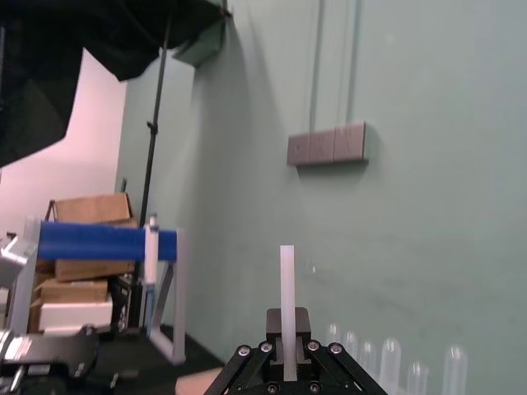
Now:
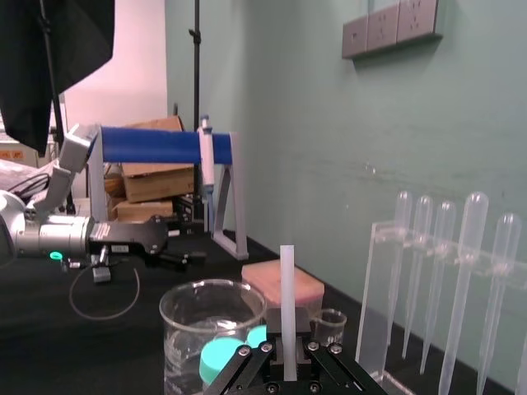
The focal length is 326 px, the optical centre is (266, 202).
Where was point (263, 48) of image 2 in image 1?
[216, 143]
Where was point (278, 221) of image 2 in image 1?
[220, 312]
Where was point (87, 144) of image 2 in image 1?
[23, 261]
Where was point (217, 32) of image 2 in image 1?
[175, 121]
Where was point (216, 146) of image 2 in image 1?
[161, 244]
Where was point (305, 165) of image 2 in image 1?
[250, 257]
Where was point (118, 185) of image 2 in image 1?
[47, 262]
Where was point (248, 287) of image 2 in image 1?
out of view
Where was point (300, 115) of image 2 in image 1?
[247, 209]
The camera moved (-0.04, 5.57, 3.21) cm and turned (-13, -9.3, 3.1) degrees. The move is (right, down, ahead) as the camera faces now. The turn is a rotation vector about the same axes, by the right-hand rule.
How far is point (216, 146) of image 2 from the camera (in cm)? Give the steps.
In image 1: (161, 244)
Lens distortion: small
Without the rotation = (161, 244) rotated by (13, 9.3, -3.1) degrees = (218, 173)
Disparity in y = 173 - 146 = 27 px
Pixels from centre = 173 - 202 = -29 px
Depth = (focal length · move down - pixels from centre · move ahead) / disparity = (326 · 5.57 - (-29) · 3.21) / 27 = (1815.82 - (-93.09)) / 27 = 1908.91 / 27 = 70.7 cm
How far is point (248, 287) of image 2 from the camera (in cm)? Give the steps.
In image 1: out of view, so can't triangulate
Depth ≈ 32.8 cm
